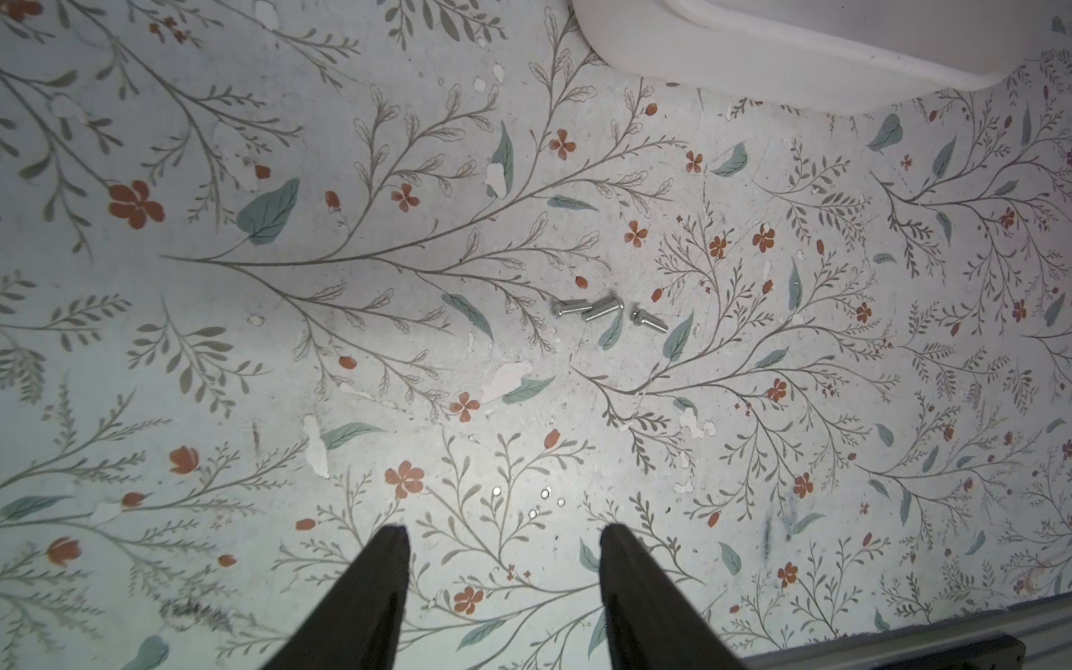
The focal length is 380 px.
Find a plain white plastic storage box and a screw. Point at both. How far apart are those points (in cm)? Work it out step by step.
Plain white plastic storage box: at (843, 57), depth ≈ 15.7 cm
Screw: at (612, 303), depth ≈ 20.8 cm
Gap across the image ≈ 12.5 cm
Depth gap = 20.8 − 15.7 = 5.1 cm
Straight-line distance = √(gap across the image² + depth gap²) = √(12.5² + 5.1²) = 13.5 cm
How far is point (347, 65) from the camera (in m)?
0.167
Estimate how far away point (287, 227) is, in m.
0.168
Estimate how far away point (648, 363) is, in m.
0.224
